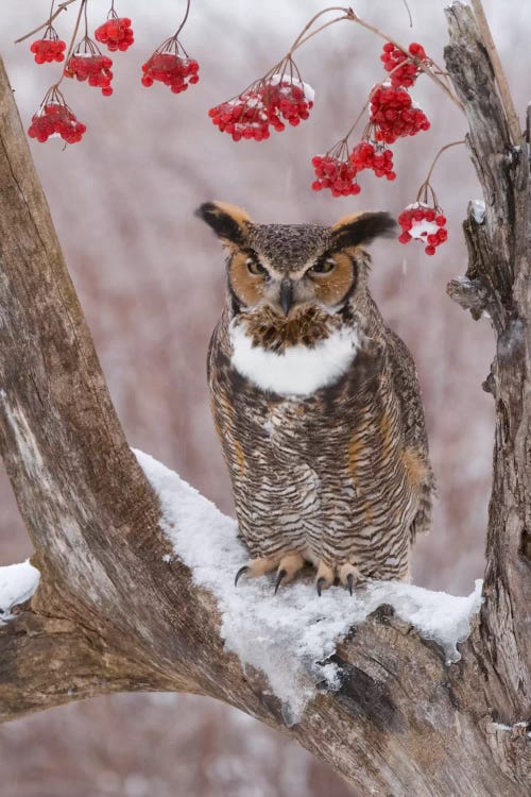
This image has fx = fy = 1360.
1. Length of the straight line joining the point at column 236, row 308 and the great horned owl at column 315, row 403?
[A] 0.2 ft
[B] 0.4 ft
[C] 0.1 ft
[B] 0.4 ft
2. How far does the camera sit from the great horned owl at column 315, row 403?
[A] 6.8 ft
[B] 3.2 ft
[C] 4.7 ft
[C] 4.7 ft
3. Less than 10 ft between the lens and the point at column 236, row 308?
[A] Yes
[B] No
[A] Yes
4. How far does the point at column 271, row 486 sit from the point at column 395, row 674?
[A] 0.5 ft
[B] 0.9 ft
[B] 0.9 ft
5. how about the point at column 358, row 221, is it farther than 2 ft from the camera
[A] Yes
[B] No
[A] Yes
6. Depth reading at the point at column 395, row 674?
[A] 25.5 ft
[B] 4.4 ft
[C] 7.9 ft
[D] 14.2 ft
[B] 4.4 ft
